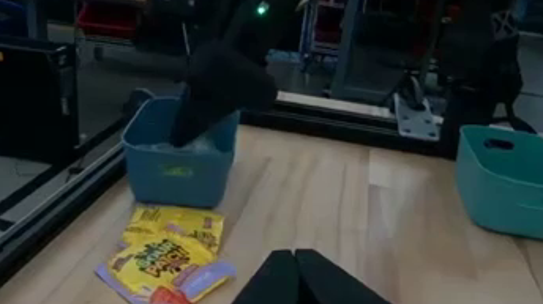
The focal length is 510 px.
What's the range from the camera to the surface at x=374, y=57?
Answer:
359.8cm.
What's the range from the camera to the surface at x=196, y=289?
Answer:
35.4cm.
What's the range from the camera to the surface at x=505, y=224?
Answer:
48.7cm.
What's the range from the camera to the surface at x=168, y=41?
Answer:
275.5cm.
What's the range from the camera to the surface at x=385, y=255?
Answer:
43.4cm.
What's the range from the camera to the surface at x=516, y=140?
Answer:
59.8cm.
